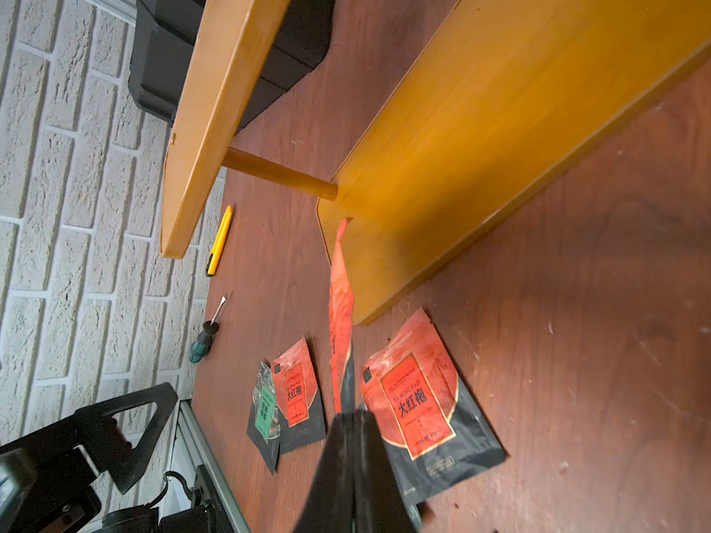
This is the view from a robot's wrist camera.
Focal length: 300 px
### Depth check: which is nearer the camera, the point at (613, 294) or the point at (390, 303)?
point at (613, 294)

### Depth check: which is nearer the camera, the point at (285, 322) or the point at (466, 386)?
point at (466, 386)

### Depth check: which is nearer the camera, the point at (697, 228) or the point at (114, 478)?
point at (697, 228)

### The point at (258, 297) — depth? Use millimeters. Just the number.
423

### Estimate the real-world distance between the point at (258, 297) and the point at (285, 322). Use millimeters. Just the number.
93

